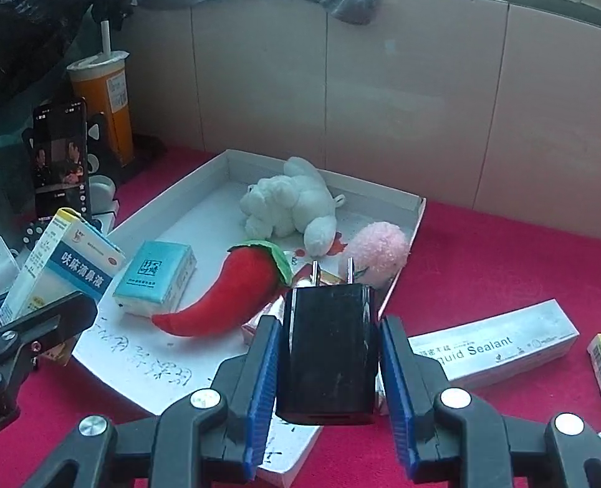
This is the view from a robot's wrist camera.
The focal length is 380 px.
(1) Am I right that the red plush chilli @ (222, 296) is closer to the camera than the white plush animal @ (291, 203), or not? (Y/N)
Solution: Y
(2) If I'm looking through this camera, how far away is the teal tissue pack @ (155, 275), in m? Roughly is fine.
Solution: Estimated at 0.31 m.
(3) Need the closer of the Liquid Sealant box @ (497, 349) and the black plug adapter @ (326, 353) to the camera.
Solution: The closer one is the black plug adapter.
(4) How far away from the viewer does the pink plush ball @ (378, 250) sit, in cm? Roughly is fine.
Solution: Looks like 28 cm.
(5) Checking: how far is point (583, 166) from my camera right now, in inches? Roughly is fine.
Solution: 14 in.
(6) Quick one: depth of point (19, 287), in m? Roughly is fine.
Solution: It's about 0.15 m away.
